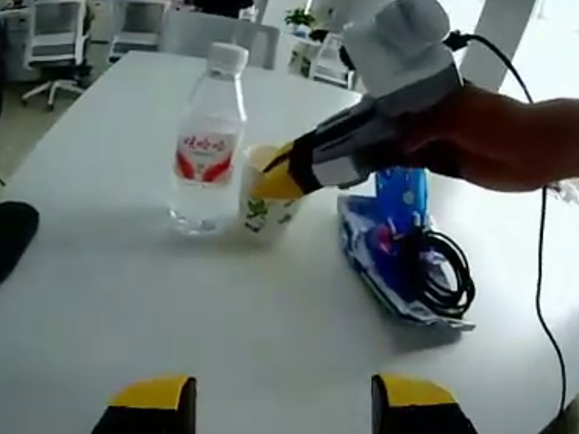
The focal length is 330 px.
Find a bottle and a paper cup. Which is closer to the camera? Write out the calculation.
Bottle: pixel (214, 124), depth ≈ 24.0 cm
Paper cup: pixel (266, 217), depth ≈ 30.4 cm
Compare the depths: 24.0 < 30.4
Answer: bottle
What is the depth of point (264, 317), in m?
0.26
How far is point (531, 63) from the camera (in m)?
2.00
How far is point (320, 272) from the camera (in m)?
0.32
